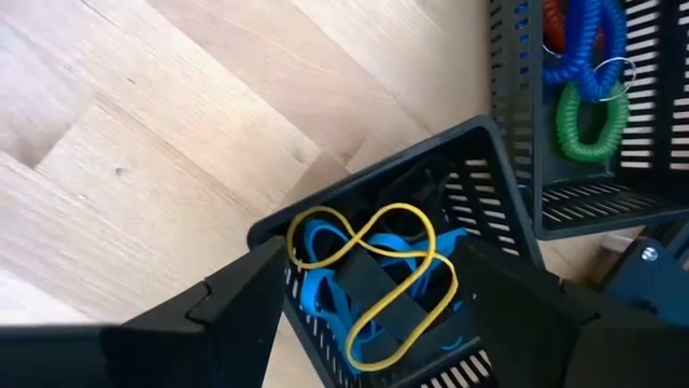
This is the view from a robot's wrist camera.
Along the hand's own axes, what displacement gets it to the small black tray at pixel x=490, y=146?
Move the gripper 0.052 metres right, 0.022 metres up and 0.051 metres forward.

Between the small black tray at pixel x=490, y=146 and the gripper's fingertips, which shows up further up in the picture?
In the picture, the small black tray at pixel x=490, y=146 appears further up.

